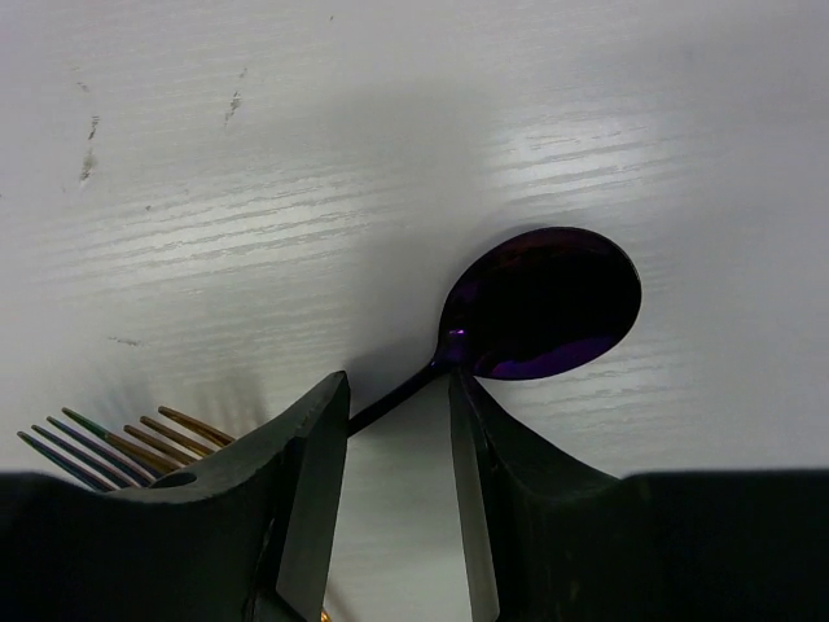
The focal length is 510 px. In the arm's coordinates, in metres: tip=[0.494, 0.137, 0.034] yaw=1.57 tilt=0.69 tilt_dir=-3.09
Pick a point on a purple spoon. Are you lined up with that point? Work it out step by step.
Purple spoon: pixel (544, 305)
Going straight down, the gripper lands at: (399, 379)
Offset right in the picture ≈ 0.040 m
Offset up in the picture ≈ 0.022 m
Picture right, in the arm's axes = (cos(yaw), sin(yaw)) = (cos(1.57), sin(1.57)) = (0.001, 1.000)
Picture up, in the arm's axes = (-sin(yaw), cos(yaw)) = (-1.000, 0.001)
Move = offset right * picture right + offset up * picture up = 0.040 * (0.001, 1.000) + 0.022 * (-1.000, 0.001) = (-0.022, 0.040) m
Target = tip + move = (0.494, 0.137) + (-0.022, 0.040) = (0.472, 0.177) m
Distance to move = sqrt((-0.022)^2 + 0.040^2) = 0.046 m
Lined up (within 0.02 m)? 0.046 >= 0.02, so no
